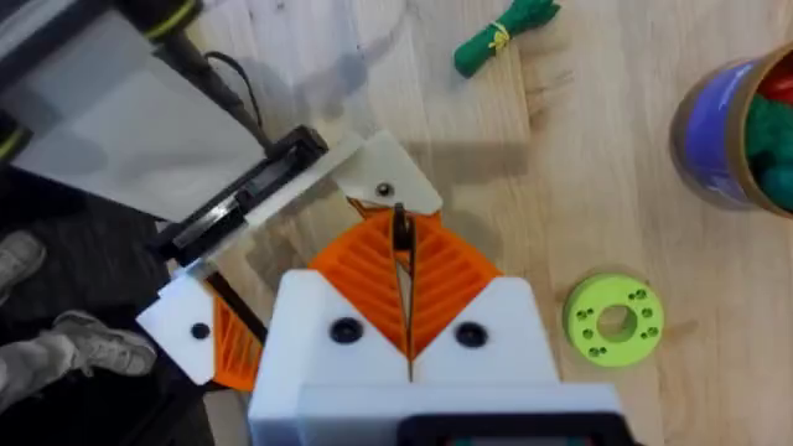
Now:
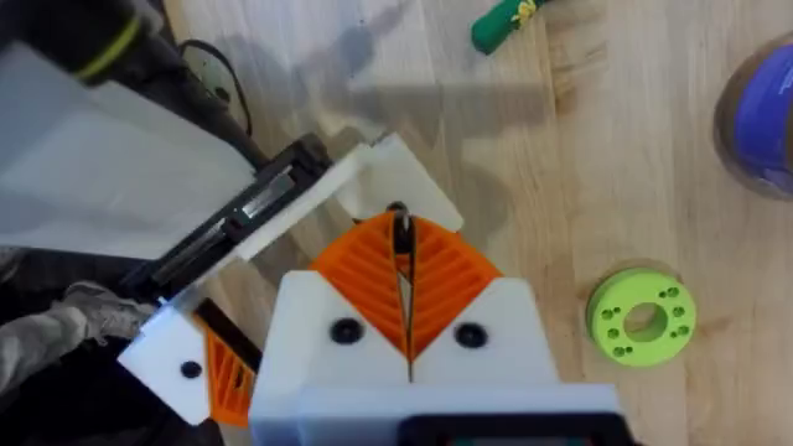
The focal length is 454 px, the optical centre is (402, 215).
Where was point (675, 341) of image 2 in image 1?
[646, 342]
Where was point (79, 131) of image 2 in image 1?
[140, 90]
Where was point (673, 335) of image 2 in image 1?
[643, 335]
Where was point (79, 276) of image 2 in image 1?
[70, 306]
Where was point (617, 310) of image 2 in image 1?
[590, 311]
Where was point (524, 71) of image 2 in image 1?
[501, 92]
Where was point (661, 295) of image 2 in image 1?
[630, 297]
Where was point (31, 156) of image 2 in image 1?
[104, 105]
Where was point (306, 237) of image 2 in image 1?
[303, 241]
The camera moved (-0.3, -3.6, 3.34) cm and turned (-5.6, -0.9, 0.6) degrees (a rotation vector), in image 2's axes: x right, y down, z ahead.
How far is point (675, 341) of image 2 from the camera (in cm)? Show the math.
Same point in image 1: (646, 342)
Lens distortion: small
Corrected for the turn = (646, 342) rotated by (5.6, 0.9, -0.6) degrees = (651, 294)
Shift in y = 294 - 341 = -47 px
Pixels from centre = 294 - 215 = 79 px
Depth = (focal length × move down - pixels from centre × move ahead) / shift = (454 × (-3.6) - 79 × 3.34) / (-47) = (-1634.4 - 263.86) / (-47) = -1898.26 / (-47) = 40.4 cm
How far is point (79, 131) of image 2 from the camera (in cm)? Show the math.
Same point in image 1: (140, 90)
Lens distortion: small
Corrected for the turn = (140, 90) rotated by (5.6, 0.9, -0.6) degrees = (140, 45)
Shift in y = 45 - 131 = -86 px
Pixels from centre = 45 - 215 = -170 px
Depth = (focal length × move down - pixels from centre × move ahead) / shift = (454 × (-3.6) - (-170) × 3.34) / (-86) = (-1634.4 - (-567.8)) / (-86) = -1066.6 / (-86) = 12.4 cm
